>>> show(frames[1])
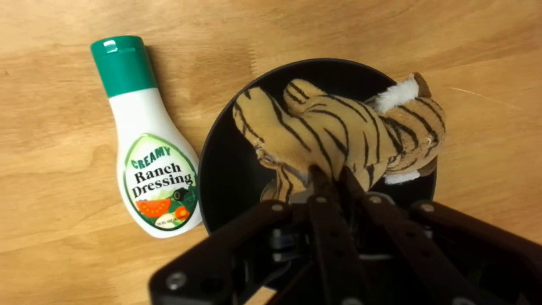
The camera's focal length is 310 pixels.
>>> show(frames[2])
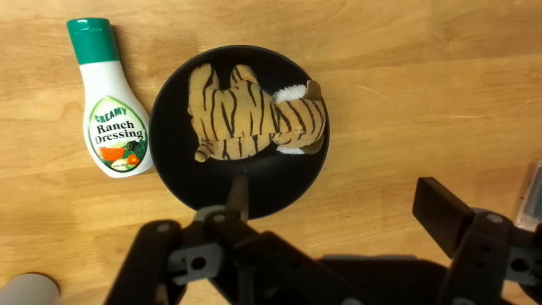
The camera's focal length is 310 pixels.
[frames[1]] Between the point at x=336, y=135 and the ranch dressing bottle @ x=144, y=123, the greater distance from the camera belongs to the ranch dressing bottle @ x=144, y=123.
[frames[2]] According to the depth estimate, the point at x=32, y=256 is 35.5 centimeters from the camera.
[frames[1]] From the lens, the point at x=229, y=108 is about 19.9 centimeters away.
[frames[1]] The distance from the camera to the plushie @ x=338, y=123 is 17.1 centimeters.
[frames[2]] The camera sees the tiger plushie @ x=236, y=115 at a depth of 26.0 centimeters.
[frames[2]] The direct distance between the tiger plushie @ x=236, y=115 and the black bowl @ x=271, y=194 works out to 12.2 centimeters.
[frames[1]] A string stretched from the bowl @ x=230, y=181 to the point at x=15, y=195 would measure 17.7 centimeters.
